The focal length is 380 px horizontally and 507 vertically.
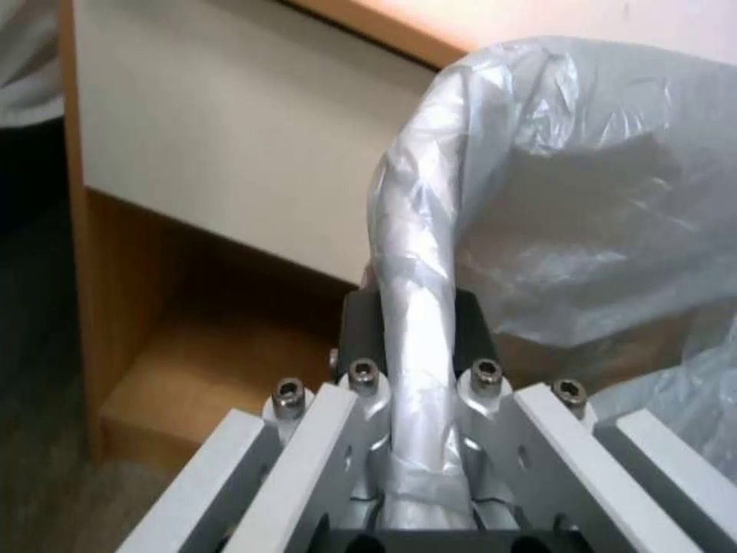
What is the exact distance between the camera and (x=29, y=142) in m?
0.315

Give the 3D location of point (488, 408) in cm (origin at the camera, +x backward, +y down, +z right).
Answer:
(-9.5, 2.6, 3.0)

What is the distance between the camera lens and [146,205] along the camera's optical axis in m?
0.307

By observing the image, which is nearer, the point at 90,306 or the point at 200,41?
the point at 200,41

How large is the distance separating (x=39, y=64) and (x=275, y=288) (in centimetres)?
38.7

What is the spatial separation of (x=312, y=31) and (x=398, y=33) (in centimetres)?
5.9

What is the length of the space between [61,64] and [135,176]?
7.3cm

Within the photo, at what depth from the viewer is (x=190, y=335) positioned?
519 mm

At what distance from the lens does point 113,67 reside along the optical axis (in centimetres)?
26.8

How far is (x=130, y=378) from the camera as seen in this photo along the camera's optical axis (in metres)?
0.448

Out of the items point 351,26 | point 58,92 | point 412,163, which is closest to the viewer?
point 412,163

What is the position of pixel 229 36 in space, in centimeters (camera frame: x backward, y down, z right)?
(-25.7, -12.4, -9.7)

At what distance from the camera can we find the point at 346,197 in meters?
0.297

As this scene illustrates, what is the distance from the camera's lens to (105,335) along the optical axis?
390 mm

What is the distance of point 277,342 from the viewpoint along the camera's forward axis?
0.563m

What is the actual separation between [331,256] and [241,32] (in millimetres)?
140

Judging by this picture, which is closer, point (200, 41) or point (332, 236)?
point (200, 41)

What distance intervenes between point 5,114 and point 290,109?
0.751 ft

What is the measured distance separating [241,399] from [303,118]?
0.310 meters

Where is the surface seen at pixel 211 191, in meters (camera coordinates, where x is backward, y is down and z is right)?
(-0.300, -0.050, -0.127)

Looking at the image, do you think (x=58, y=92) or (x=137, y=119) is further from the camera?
(x=58, y=92)

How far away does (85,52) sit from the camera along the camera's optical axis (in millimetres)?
266

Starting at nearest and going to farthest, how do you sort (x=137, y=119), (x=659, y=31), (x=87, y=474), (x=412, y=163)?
(x=412, y=163), (x=137, y=119), (x=87, y=474), (x=659, y=31)
